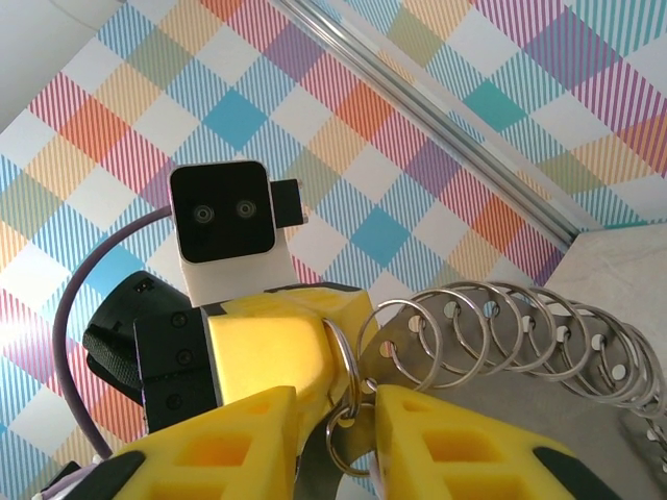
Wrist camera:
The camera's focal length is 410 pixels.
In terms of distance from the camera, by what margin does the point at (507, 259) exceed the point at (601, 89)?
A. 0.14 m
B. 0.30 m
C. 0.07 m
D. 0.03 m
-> B
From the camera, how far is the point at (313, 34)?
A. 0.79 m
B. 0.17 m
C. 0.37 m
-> A
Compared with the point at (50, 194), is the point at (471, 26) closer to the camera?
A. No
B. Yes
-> B
